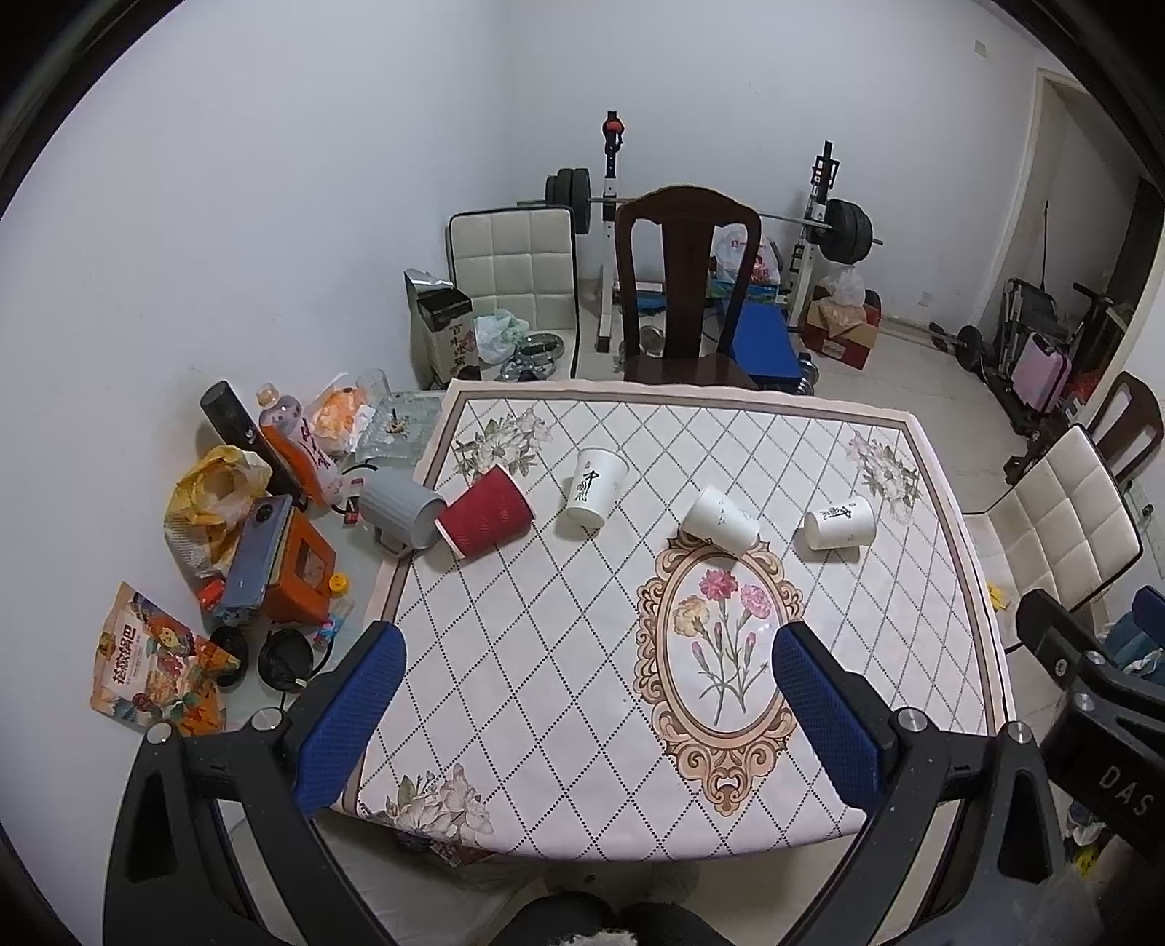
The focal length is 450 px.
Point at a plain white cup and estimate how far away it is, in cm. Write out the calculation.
Pixel: (601, 471)
Opposite edges: (579, 524), (609, 450)
Size in the image = sqrt((609 - 579)**2 + (524 - 450)**2) = 80 px
Actual size ~ 10.1 cm
Distance from the camera = focal length * actual size / size in the image = 450 * 10.1 / 80 = 56.8 cm
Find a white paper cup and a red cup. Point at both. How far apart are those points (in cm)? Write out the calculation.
White paper cup: at (713, 517), depth ~ 52.1 cm
Red cup: at (491, 510), depth ~ 52.9 cm
Gap across the image ~ 26.6 cm
Depth gap = 52.9 - 52.1 = 0.8 cm
Straight-line distance = sqrt(gap across the image**2 + depth gap**2) = sqrt(26.6**2 + 0.8**2) = 26.6 cm
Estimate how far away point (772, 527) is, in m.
0.577
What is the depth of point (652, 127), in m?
1.562
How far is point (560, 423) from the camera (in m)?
0.705
